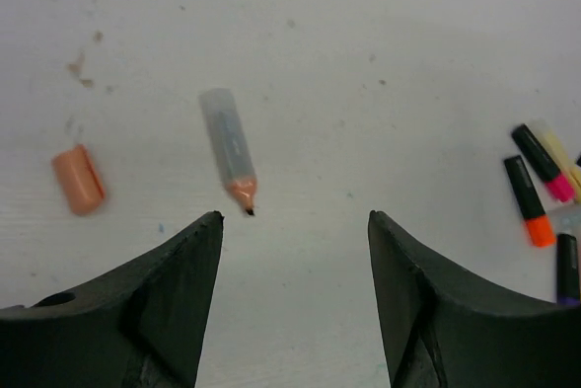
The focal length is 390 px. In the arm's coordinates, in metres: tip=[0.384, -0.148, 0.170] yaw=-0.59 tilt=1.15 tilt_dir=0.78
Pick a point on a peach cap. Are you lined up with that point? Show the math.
Peach cap: at (78, 179)
Going straight down, the gripper lands at: (222, 238)
Offset right in the picture: about -0.097 m
Offset up in the picture: about 0.034 m
Picture right, in the arm's axes = (cos(yaw), sin(yaw)) = (cos(-0.59), sin(-0.59)) = (0.831, -0.556)
Picture up, in the arm's axes = (-sin(yaw), cos(yaw)) = (0.556, 0.831)
Move = offset right * picture right + offset up * picture up = -0.097 * (0.831, -0.556) + 0.034 * (0.556, 0.831) = (-0.062, 0.082) m
Goal = tip + move = (0.384, -0.148) + (-0.062, 0.082) = (0.322, -0.066) m
Distance to move = sqrt((-0.062)^2 + 0.082^2) = 0.103 m
Lined up (within 0.02 m)? 0.103 >= 0.02, so no
